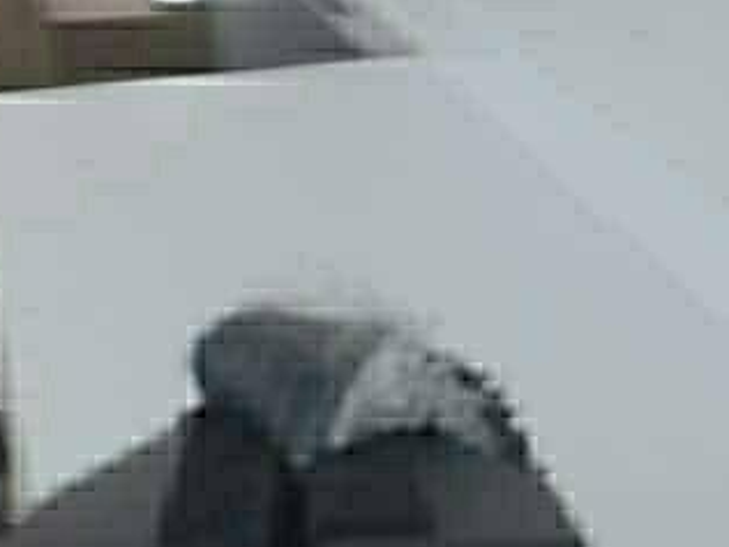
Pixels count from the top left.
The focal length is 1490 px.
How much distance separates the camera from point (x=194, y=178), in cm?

140.2

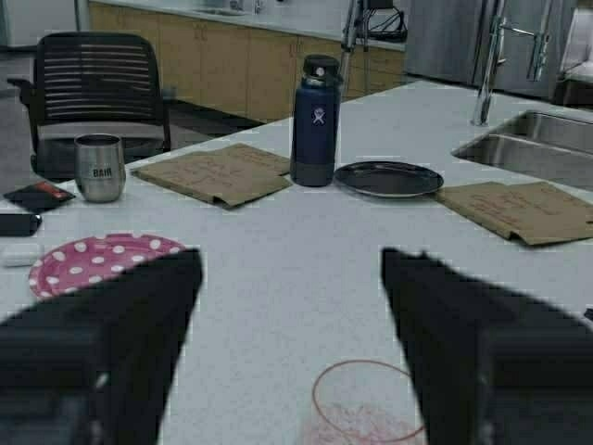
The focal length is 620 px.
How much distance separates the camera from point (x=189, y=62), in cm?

427.1

